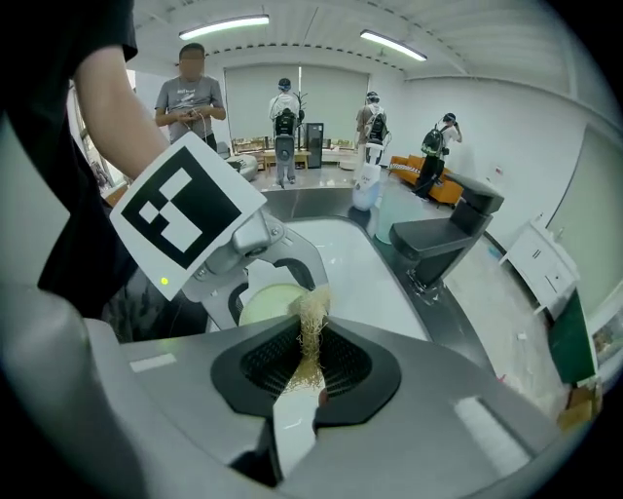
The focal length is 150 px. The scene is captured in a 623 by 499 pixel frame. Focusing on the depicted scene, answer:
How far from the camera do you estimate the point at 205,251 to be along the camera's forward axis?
7.8 cm

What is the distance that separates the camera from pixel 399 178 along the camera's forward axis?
10.882ft

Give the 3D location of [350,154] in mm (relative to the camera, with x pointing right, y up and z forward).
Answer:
(965, 2320, 3440)

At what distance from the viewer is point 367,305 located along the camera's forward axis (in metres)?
0.213

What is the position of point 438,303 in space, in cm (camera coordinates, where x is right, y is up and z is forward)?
(20.7, -10.0, 19.0)

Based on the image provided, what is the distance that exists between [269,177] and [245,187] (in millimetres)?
3046

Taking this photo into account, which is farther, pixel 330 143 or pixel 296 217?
pixel 330 143

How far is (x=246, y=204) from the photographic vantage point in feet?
0.276

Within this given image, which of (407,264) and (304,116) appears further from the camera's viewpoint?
(304,116)

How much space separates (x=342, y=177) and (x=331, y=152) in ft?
3.550

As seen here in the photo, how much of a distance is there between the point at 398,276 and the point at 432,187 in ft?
10.457

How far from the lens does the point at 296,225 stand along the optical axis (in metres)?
0.353

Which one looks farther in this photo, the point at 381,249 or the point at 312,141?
the point at 312,141

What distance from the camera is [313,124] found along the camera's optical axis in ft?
8.827

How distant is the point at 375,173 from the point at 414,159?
4050 mm

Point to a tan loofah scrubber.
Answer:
[312, 327]

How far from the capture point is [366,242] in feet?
1.043

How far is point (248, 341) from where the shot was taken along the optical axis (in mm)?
60
